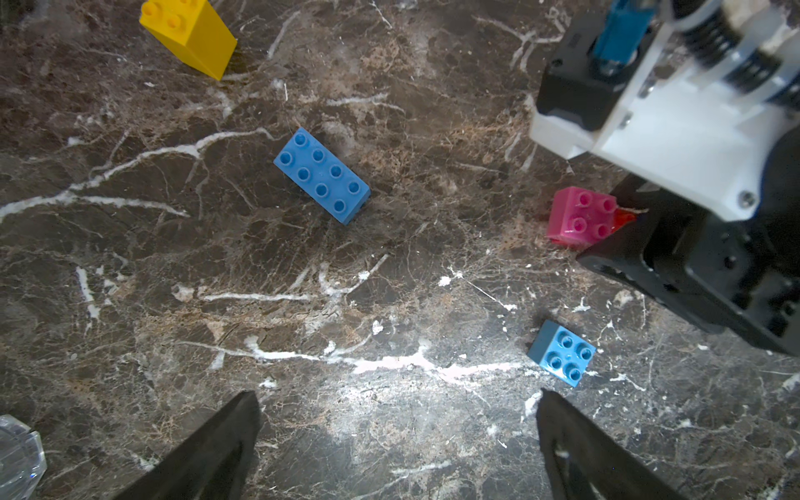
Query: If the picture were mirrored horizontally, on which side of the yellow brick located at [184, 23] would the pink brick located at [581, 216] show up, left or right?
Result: Left
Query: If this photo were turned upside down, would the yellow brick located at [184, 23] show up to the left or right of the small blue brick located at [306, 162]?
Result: Right
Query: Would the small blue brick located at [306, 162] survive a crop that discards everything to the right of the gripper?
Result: Yes
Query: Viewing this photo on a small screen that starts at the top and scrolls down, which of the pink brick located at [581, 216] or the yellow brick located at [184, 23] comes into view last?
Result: The pink brick
